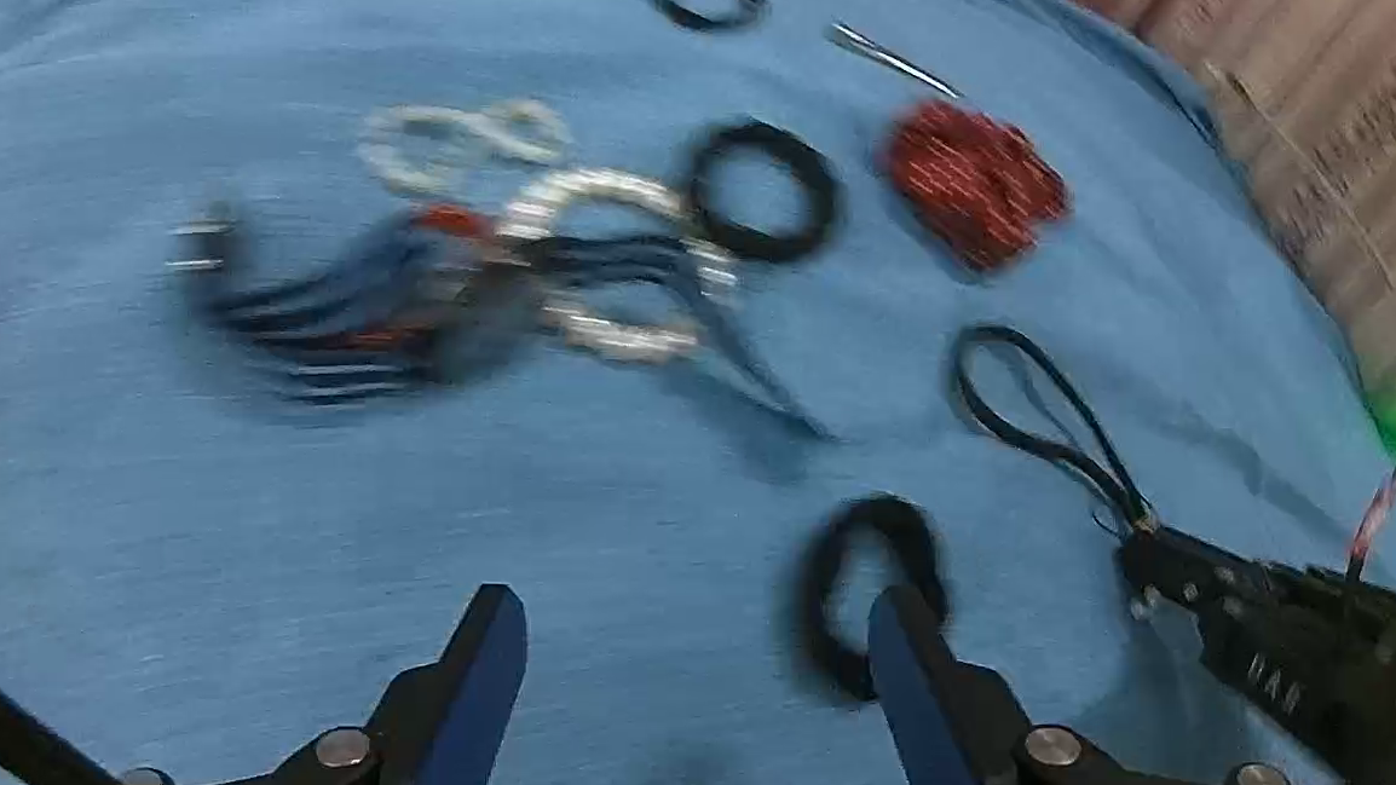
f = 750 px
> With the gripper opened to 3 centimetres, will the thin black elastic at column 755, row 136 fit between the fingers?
No.
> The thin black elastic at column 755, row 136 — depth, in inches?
9.4 inches.
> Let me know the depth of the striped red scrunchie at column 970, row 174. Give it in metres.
0.266 metres.
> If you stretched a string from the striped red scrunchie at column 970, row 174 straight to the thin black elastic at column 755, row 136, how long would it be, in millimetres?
91 millimetres.
